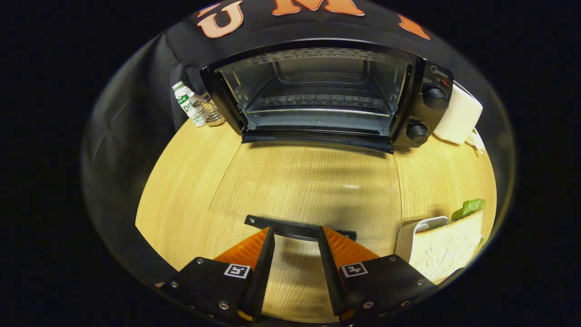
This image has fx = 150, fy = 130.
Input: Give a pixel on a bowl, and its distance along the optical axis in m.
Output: There isn't a bowl in this view.
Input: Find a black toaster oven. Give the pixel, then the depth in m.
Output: (326, 91), 0.290 meters
